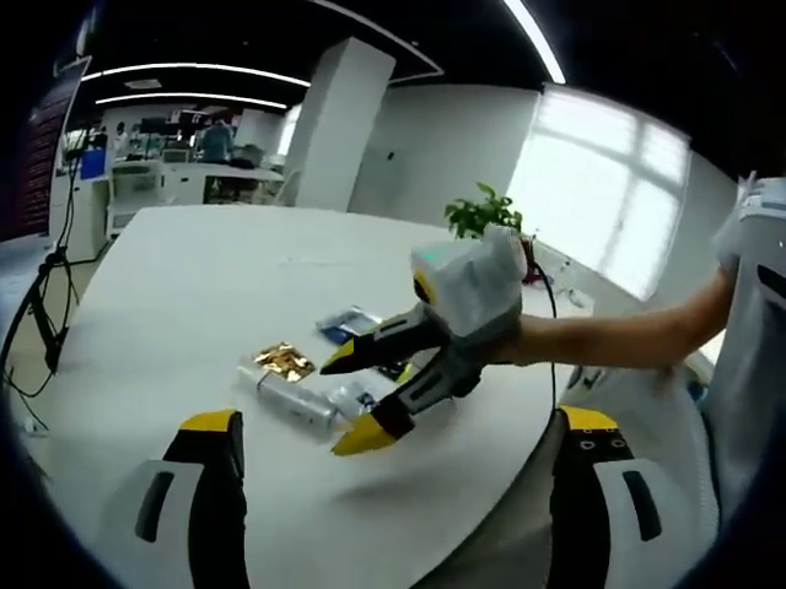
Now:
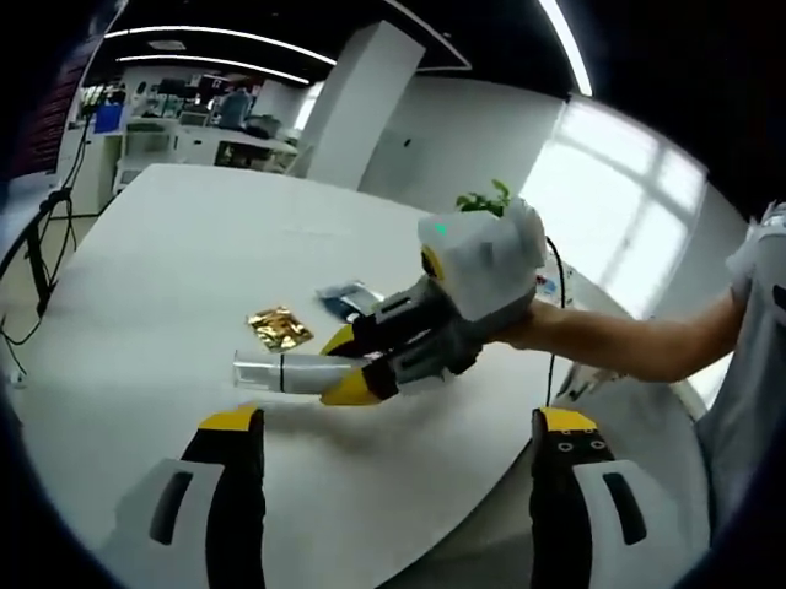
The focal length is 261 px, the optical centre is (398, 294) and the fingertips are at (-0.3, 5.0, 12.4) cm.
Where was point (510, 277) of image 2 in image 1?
[495, 293]
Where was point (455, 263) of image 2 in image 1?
[443, 285]
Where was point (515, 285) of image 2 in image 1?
[500, 300]
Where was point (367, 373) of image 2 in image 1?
[379, 413]
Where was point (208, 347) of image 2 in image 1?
[217, 389]
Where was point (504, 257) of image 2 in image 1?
[487, 275]
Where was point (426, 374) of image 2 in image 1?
[437, 400]
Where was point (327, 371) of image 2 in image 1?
[334, 405]
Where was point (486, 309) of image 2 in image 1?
[477, 324]
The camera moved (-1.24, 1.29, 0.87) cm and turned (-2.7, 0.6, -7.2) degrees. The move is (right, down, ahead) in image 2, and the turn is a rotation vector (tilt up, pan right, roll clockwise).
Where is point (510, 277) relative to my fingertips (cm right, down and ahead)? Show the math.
Same point in image 1: (495, 293)
Lens distortion: too large to triangulate
Estimated depth ≈ 14.4 cm
Right of the camera ≈ 6.6 cm
Down from the camera ≈ -1.0 cm
From the fingertips = (right, down, depth) − fingertips = (6.6, -1.0, 14.4) − (-0.3, 5.0, 12.4) = (6.9, -6.0, 2.0) cm
Between the fingers? no
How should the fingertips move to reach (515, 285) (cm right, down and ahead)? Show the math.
Same point in image 1: (500, 300)
Lens distortion: too large to triangulate
Estimated depth ≈ 14.7 cm
Right of the camera ≈ 7.1 cm
Down from the camera ≈ -0.6 cm
From the fingertips = (right, down, depth) − fingertips = (7.1, -0.6, 14.7) − (-0.3, 5.0, 12.4) = (7.4, -5.6, 2.3) cm
Between the fingers? no
